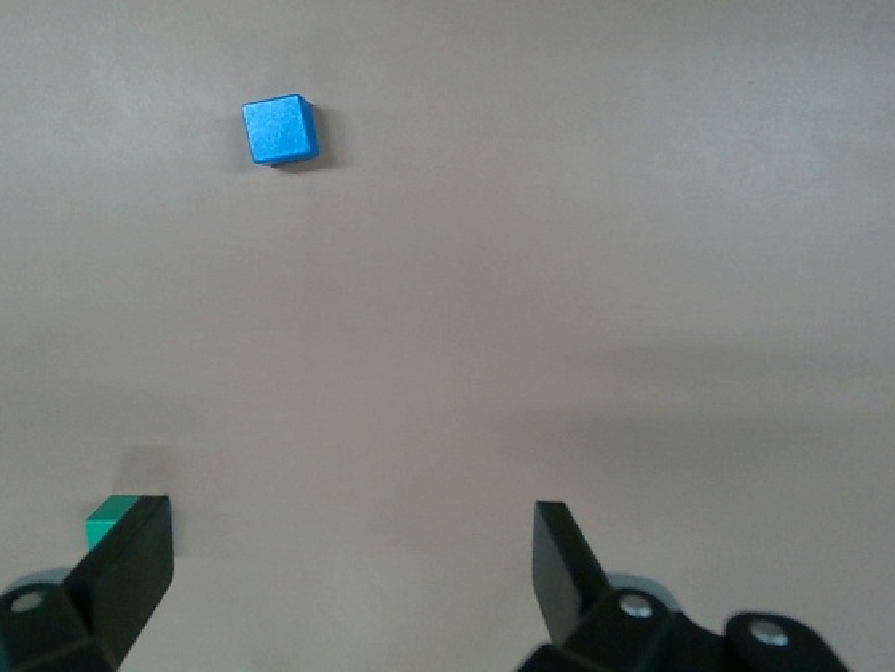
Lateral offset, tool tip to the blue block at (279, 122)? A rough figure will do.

Just about 8 cm to the left.

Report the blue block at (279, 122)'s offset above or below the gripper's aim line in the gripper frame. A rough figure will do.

Should be 16 cm up.

